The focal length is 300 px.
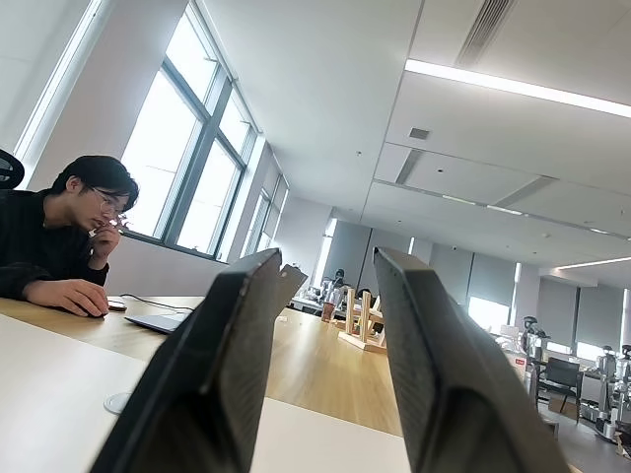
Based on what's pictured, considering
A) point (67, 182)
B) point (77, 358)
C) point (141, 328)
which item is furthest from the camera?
point (67, 182)

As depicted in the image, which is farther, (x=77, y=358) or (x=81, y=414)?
(x=77, y=358)

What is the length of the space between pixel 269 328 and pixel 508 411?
0.192 feet

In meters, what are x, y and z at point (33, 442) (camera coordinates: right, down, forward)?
(-0.211, 0.142, 0.215)

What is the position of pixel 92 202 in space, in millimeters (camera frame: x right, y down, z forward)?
(-657, -141, 871)

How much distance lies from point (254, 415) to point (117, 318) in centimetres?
74.0

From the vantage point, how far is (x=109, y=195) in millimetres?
890

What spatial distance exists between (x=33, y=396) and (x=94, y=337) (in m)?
0.27

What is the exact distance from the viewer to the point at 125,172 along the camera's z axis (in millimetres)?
918

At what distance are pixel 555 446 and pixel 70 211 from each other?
1136 millimetres

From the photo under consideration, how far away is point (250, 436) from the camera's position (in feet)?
0.23

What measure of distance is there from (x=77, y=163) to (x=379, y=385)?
3.395ft

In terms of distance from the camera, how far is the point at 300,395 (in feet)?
1.66

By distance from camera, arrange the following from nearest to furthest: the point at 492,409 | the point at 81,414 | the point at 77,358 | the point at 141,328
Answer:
1. the point at 492,409
2. the point at 81,414
3. the point at 77,358
4. the point at 141,328

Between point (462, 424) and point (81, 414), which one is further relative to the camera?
point (81, 414)

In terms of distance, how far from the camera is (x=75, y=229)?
2.991 ft

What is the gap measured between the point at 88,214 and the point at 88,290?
14.60 inches

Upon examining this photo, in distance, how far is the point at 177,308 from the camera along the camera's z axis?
96.9 cm

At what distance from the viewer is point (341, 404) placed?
20.40 inches

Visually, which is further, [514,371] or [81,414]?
[81,414]

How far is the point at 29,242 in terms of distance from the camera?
2.765 ft

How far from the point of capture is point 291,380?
0.57 meters

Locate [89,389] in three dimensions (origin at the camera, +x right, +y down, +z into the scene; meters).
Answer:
(-0.237, 0.144, 0.309)
